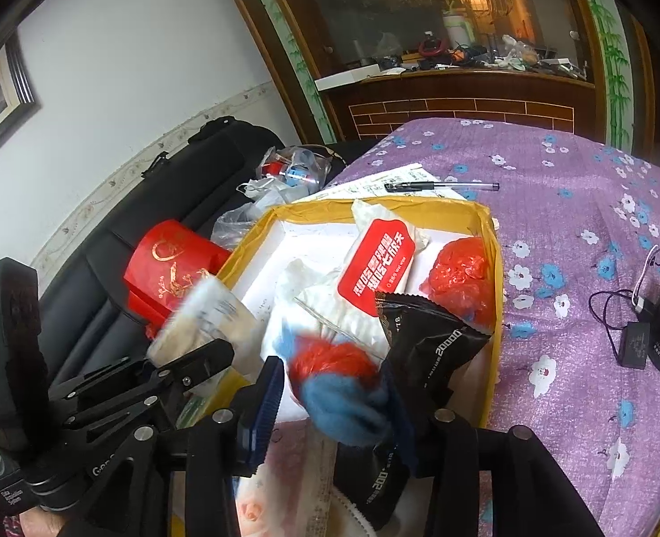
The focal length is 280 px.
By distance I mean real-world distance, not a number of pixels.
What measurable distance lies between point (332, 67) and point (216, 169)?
0.754 meters

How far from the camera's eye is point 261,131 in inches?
47.41

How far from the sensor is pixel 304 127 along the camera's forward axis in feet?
4.672

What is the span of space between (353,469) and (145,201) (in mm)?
1139

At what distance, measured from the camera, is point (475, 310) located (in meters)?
0.147

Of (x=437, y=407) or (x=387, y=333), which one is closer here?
(x=437, y=407)

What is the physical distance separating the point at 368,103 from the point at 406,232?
1.115 metres

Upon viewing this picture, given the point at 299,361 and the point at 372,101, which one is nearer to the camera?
the point at 299,361

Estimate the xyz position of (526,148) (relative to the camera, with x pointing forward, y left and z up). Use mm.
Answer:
(330, -316, 203)

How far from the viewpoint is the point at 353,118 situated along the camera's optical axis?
46.17 inches

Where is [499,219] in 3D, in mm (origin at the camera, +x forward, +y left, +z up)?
(244, -176, 55)

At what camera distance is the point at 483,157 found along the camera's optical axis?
0.344 metres

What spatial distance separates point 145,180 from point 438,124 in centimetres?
109.9

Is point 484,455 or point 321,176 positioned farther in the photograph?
point 321,176

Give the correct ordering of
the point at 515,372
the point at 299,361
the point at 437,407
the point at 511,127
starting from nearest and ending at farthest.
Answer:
the point at 437,407 → the point at 299,361 → the point at 515,372 → the point at 511,127

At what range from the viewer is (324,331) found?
182 millimetres

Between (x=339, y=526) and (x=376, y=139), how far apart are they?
1310 millimetres

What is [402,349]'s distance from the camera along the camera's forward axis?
5.18 inches

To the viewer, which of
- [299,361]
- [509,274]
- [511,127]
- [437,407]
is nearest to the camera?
[437,407]

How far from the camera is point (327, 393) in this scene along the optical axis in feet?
0.310

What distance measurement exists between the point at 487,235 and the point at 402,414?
152mm

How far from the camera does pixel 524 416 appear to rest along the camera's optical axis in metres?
0.116

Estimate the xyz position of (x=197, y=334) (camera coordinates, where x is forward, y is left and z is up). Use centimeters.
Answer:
(15.1, 8.1, -3.9)
